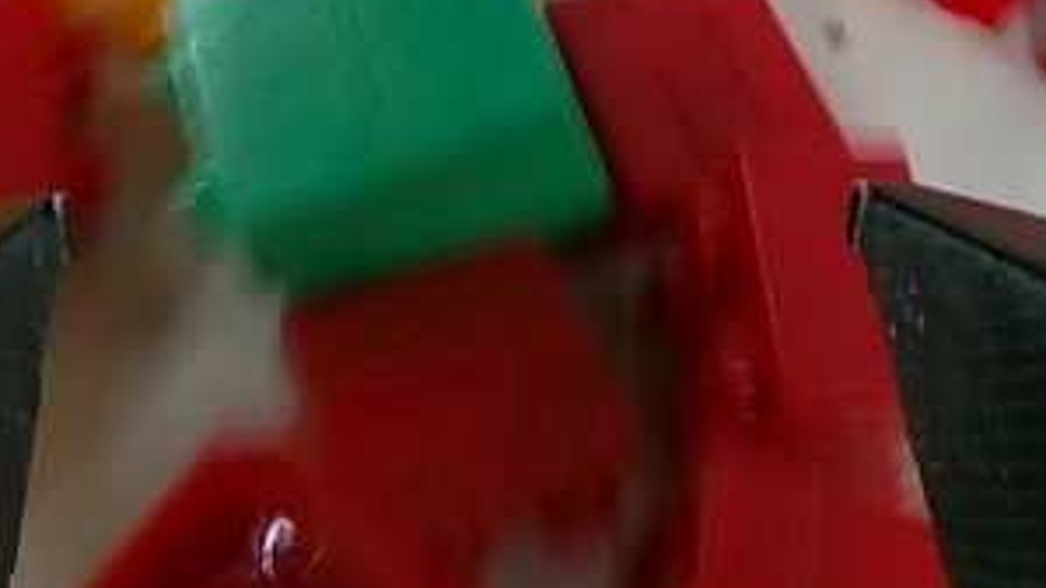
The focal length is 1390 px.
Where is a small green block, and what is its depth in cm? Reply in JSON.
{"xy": [369, 82], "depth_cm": 13.9}
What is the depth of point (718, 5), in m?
0.165
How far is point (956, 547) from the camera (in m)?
0.089
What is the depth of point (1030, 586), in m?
0.078
